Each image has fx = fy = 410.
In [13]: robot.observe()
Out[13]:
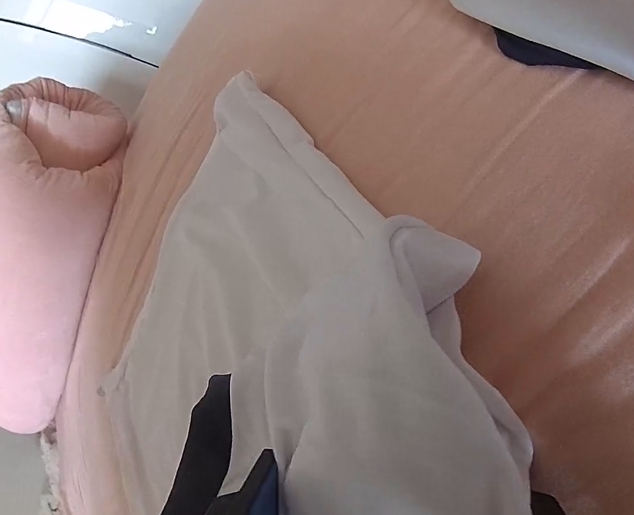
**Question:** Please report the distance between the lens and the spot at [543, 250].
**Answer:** 8.4 centimeters

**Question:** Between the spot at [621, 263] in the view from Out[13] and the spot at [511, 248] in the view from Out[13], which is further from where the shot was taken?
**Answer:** the spot at [511, 248] in the view from Out[13]

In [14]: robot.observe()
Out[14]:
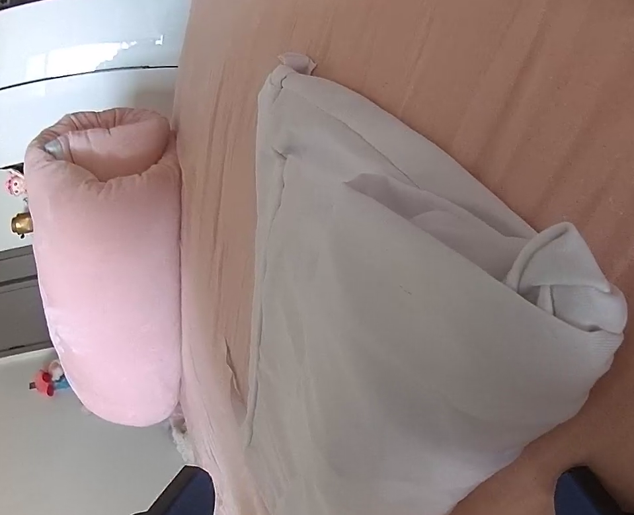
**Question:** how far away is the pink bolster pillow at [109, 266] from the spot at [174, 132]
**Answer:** 37.5 centimeters

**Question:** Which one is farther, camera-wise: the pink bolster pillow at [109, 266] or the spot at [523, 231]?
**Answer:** the pink bolster pillow at [109, 266]

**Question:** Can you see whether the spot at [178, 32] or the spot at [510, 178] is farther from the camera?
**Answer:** the spot at [178, 32]

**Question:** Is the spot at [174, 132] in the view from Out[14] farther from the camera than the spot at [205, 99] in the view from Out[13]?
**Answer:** yes

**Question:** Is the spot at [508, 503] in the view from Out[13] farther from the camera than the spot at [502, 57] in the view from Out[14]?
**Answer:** no

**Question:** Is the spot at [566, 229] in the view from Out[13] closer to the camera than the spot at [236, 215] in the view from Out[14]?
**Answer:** yes

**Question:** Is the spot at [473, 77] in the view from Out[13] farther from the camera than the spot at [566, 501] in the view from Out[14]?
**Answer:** yes

